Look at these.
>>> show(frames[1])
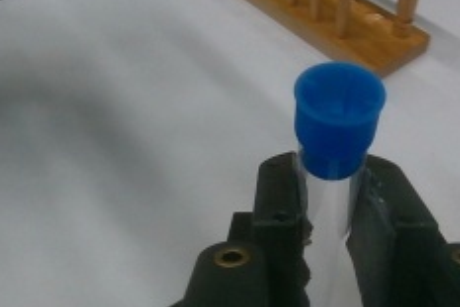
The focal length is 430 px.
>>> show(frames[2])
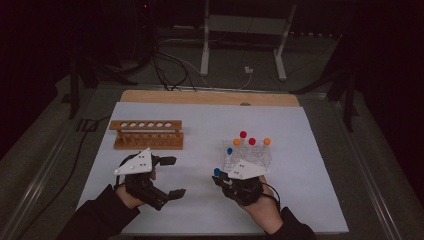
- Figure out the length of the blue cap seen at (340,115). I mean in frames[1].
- 19 mm
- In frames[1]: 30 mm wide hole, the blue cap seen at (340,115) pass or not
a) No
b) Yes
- b
